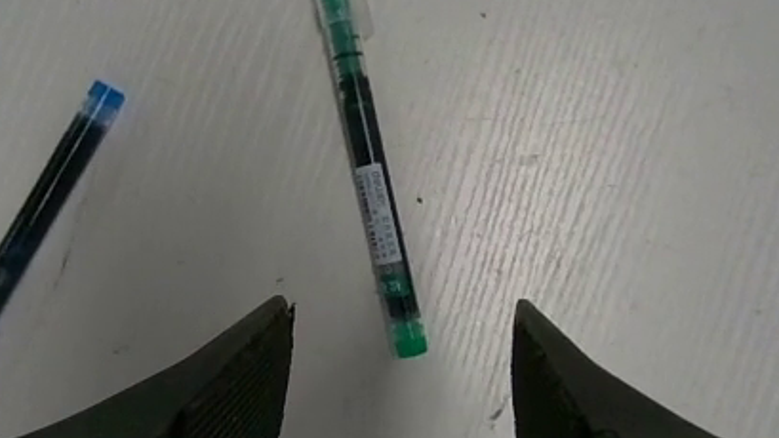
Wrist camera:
In the pointing direction, the distance still to close between the jaws and the blue pen at (x=10, y=258) is 4.8 centimetres.
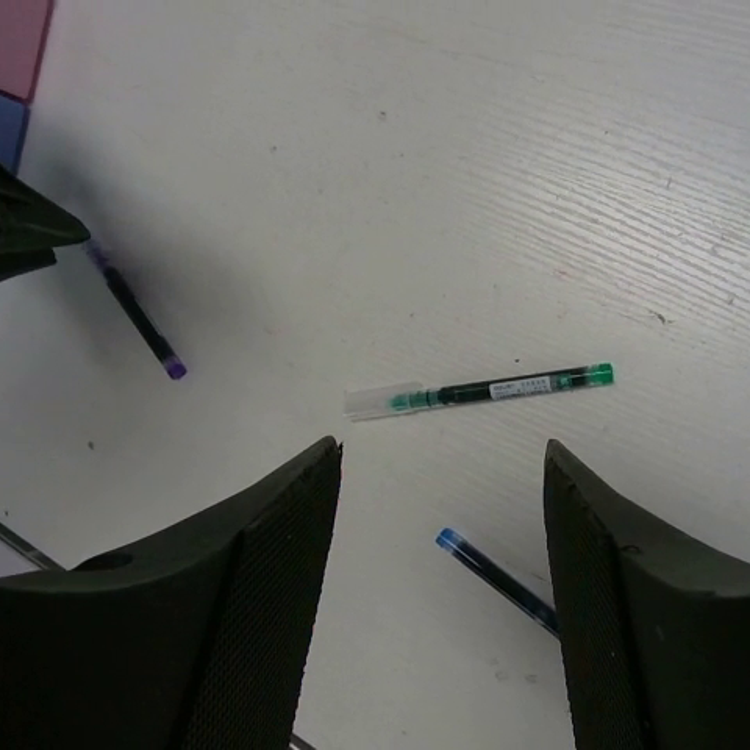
In the pointing direction, the distance still to close between the jaws and the green pen at (x=489, y=389) is 10.6 centimetres.
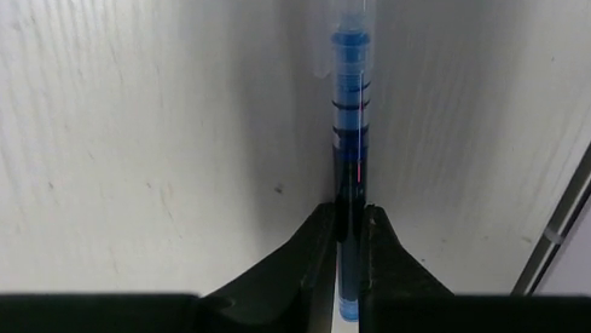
In the pointing direction, the distance still to close between the jaws and the blue pen at (x=349, y=97) is 0.9 centimetres.
